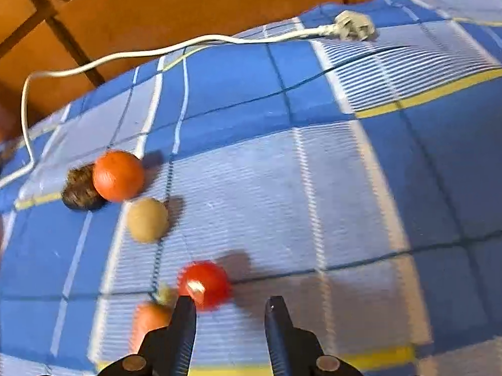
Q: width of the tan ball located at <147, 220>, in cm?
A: About 2.9cm.
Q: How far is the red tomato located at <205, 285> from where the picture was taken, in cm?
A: About 13.8cm.
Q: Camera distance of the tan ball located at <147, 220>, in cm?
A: About 18.3cm.
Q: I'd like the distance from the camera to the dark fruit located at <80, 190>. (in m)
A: About 0.227m.
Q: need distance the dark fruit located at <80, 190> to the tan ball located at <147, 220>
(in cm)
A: About 8.7cm.
